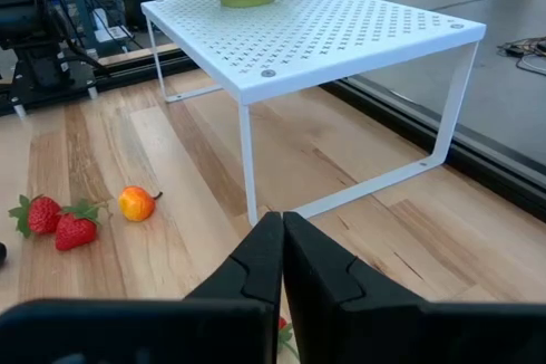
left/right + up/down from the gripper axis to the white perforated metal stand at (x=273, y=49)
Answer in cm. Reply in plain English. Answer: The sideways and vertical offset from the gripper's axis to the white perforated metal stand at (x=273, y=49) is 0.7 cm to the right and 4.0 cm up.
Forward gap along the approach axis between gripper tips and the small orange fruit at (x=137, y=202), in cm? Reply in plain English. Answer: In the gripper's forward direction, the gap from the tips to the small orange fruit at (x=137, y=202) measures 19.8 cm.
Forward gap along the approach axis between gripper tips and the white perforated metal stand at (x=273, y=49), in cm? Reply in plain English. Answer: In the gripper's forward direction, the gap from the tips to the white perforated metal stand at (x=273, y=49) measures 19.8 cm.
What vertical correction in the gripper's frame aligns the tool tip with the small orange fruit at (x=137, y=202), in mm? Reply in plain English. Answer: The TCP, moving up or down in the gripper frame to center on the small orange fruit at (x=137, y=202), needs to go 92 mm down.
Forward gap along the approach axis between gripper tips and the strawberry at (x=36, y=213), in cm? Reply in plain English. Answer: In the gripper's forward direction, the gap from the tips to the strawberry at (x=36, y=213) measures 18.6 cm.
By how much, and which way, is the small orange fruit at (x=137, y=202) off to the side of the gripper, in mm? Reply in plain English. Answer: The sideways correction needed to align the end effector with the small orange fruit at (x=137, y=202) is 113 mm to the left.
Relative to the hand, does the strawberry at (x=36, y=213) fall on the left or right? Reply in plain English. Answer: In the photo, the strawberry at (x=36, y=213) is found to the left of the gripper.
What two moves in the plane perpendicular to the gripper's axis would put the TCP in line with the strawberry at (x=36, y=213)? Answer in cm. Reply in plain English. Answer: The sideways and vertical offset from the gripper's axis to the strawberry at (x=36, y=213) is 20.0 cm to the left and 9.8 cm down.
